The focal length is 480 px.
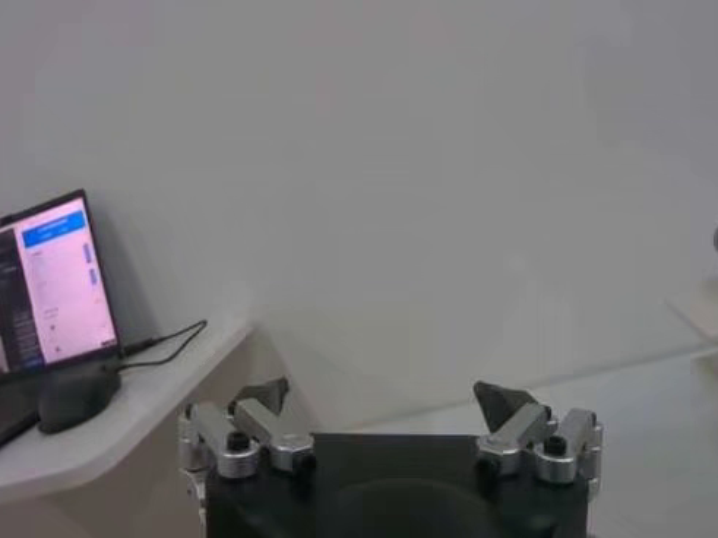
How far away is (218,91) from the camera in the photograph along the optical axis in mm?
632

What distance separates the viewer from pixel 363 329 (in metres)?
0.675

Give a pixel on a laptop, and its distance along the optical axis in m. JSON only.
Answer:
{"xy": [13, 287], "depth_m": 0.712}

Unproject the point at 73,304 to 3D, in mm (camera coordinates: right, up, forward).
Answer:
(-409, -51, 690)

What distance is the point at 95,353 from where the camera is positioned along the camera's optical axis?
2.252 feet

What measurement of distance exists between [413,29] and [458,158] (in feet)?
0.533

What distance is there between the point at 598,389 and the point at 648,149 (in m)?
0.297

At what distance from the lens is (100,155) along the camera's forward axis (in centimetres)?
68.1

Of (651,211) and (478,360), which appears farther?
(478,360)

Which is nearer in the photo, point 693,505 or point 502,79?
point 693,505

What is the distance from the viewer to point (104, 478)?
79.9 cm

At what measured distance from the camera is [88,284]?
0.683m

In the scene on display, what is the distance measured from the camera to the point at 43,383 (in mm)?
648

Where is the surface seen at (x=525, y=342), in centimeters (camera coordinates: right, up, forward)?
(22.3, -9.9, 64.0)

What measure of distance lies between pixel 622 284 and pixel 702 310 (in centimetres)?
30.4

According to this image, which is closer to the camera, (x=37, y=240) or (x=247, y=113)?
(x=247, y=113)

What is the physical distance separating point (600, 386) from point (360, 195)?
0.391 metres

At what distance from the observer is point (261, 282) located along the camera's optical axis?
0.685 m
